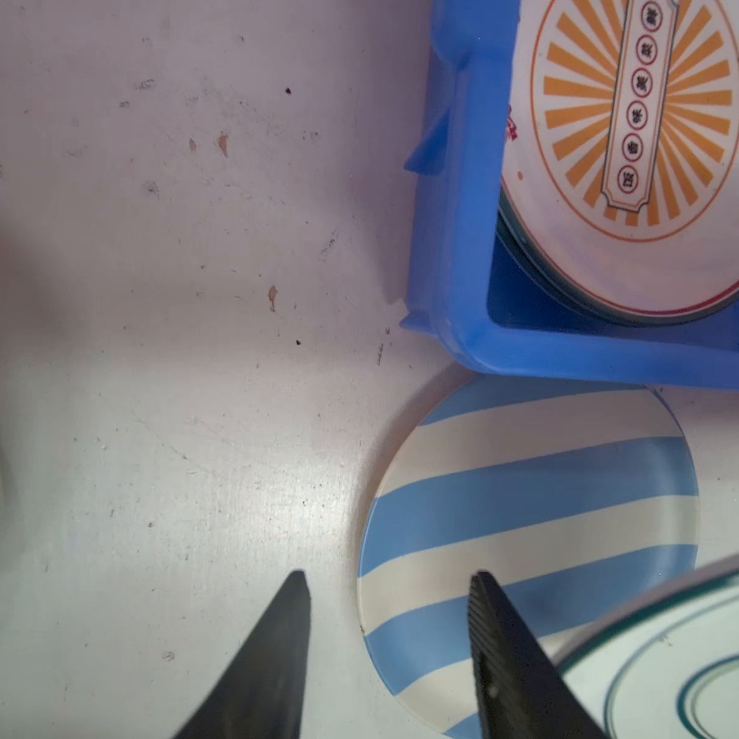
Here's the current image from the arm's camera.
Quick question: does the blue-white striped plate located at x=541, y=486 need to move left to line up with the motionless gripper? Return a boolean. True
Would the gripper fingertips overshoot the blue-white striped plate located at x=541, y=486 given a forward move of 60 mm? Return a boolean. False
